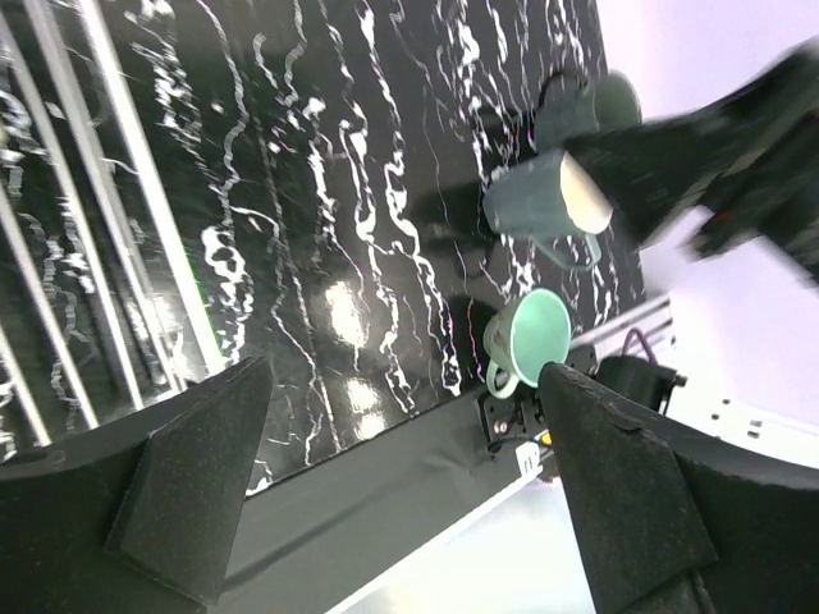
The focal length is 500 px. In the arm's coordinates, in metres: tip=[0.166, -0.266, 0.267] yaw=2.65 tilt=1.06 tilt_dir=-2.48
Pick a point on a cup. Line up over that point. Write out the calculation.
Cup: pixel (527, 335)
Going straight down, the gripper lands at: (194, 352)
Error right in the image ≈ 0.333 m
Error up in the image ≈ 0.017 m
Image right, in the arm's axes = (cos(yaw), sin(yaw)) = (cos(2.65), sin(2.65)) = (-0.882, 0.472)
Image up, in the arm's axes = (-sin(yaw), cos(yaw)) = (-0.472, -0.882)
Move = error right × image right + error up × image up = 0.333 × (-0.882, 0.472) + 0.017 × (-0.472, -0.882) = (-0.302, 0.142) m
New position = tip + move = (0.166, -0.266) + (-0.302, 0.142) = (-0.136, -0.124) m
Length of the move = √((-0.302)² + 0.142²) = 0.334 m
Already lined up (within 0.02 m)? 0.334 ≥ 0.02, so no
